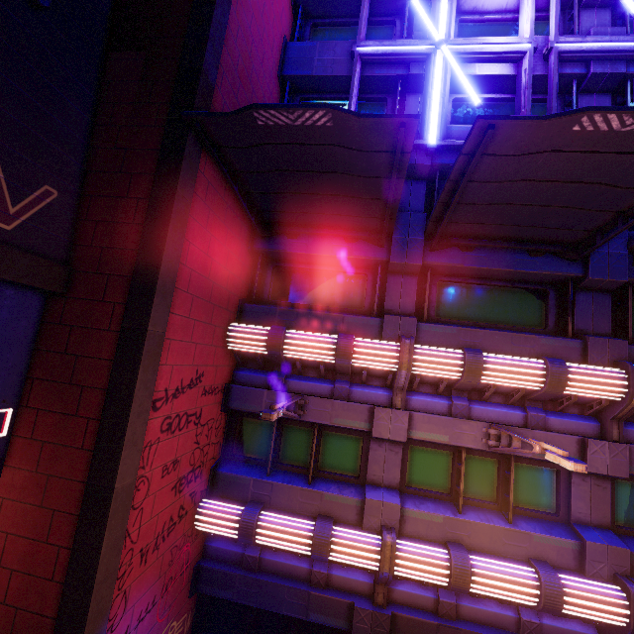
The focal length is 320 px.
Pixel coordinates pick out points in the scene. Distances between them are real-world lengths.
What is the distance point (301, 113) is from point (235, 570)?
1063 centimetres

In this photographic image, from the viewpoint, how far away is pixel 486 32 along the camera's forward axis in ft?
34.4

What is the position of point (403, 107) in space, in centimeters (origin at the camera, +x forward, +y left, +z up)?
(1027, -281, 678)

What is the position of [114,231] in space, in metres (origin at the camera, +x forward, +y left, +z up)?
(5.88, 3.75, 1.59)

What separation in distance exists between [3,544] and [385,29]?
16.7 m

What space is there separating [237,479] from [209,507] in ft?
2.92

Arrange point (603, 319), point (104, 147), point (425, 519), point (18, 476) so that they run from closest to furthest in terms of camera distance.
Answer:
point (18, 476)
point (104, 147)
point (425, 519)
point (603, 319)

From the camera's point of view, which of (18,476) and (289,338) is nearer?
(18,476)

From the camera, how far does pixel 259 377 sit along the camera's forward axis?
925cm

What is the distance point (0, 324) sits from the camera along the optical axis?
515 centimetres

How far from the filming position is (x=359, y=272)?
31.6 feet

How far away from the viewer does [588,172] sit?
18.8ft

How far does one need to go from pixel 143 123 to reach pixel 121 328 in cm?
406

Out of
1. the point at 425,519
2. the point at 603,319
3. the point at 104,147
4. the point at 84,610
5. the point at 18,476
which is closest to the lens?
the point at 84,610

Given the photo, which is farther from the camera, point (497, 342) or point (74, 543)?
point (497, 342)

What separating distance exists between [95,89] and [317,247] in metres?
5.92

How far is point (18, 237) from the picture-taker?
5.03 m

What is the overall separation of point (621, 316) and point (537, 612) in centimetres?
766

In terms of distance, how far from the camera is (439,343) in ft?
27.7

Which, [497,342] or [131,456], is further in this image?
[497,342]

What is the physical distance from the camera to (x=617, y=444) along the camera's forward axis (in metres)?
7.43

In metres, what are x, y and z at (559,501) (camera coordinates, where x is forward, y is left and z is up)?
(8.04, -6.14, -4.69)

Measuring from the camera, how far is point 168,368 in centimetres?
623
